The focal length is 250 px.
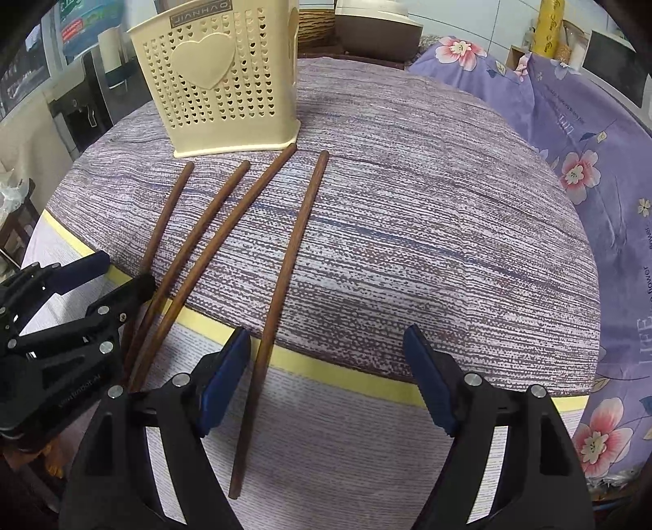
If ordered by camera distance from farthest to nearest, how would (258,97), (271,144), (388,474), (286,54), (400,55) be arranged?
(400,55), (271,144), (258,97), (286,54), (388,474)

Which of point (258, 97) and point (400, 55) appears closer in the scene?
point (258, 97)

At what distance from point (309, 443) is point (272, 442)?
0.057 ft

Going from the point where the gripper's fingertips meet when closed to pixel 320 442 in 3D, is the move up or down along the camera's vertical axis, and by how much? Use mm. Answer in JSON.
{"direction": "down", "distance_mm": 47}

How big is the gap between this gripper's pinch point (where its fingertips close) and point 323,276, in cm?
3.2

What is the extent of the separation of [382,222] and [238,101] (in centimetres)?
15.4

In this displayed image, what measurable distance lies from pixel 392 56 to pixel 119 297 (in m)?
0.726

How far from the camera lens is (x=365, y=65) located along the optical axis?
401 millimetres

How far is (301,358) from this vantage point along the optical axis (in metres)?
0.117

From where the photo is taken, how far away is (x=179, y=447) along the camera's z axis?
43mm

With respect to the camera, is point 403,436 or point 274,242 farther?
point 274,242

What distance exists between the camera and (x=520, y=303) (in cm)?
13.0

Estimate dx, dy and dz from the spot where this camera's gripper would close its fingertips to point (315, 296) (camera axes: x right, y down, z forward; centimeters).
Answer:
(-0.7, -1.9, 0.5)

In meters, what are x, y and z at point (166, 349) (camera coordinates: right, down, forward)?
(-0.090, 0.049, 0.114)

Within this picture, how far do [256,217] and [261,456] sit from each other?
0.144m

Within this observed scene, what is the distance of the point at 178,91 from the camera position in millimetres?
150

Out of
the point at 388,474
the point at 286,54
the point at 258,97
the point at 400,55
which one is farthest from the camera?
the point at 400,55

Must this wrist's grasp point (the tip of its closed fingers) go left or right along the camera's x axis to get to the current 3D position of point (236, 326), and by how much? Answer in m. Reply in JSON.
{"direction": "left", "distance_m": 0.049}

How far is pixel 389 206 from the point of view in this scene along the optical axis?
0.563ft

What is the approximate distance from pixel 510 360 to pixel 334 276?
4.74 inches

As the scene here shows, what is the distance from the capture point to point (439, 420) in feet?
0.214

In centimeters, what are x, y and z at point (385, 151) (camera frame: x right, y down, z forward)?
(5.4, -10.2, 21.0)

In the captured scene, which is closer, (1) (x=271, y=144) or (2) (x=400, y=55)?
(1) (x=271, y=144)

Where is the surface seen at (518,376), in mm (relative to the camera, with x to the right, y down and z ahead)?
(114, 68, 105)

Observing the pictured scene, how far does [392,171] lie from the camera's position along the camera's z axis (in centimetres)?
19.2

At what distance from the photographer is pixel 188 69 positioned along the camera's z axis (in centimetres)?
13.1
